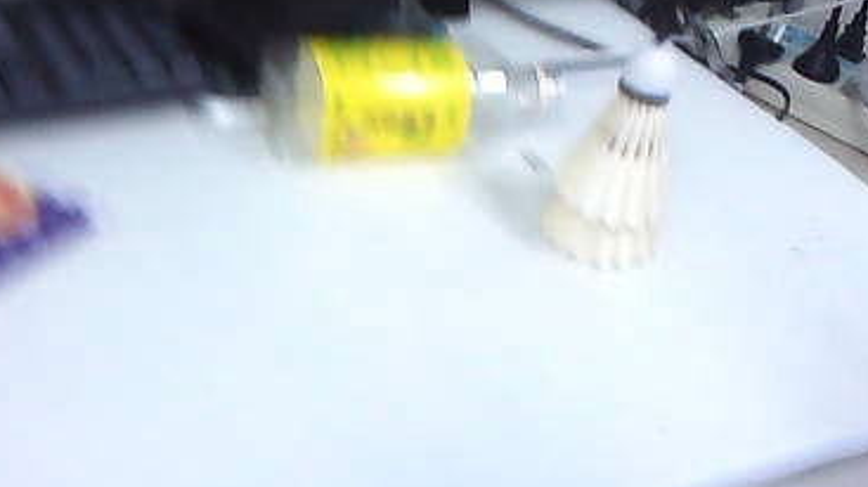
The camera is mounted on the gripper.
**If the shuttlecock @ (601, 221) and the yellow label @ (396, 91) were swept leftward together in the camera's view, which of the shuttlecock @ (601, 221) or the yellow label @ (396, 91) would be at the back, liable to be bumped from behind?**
the shuttlecock

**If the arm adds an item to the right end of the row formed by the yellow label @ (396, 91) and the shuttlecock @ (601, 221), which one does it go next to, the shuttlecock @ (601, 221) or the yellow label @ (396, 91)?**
the shuttlecock

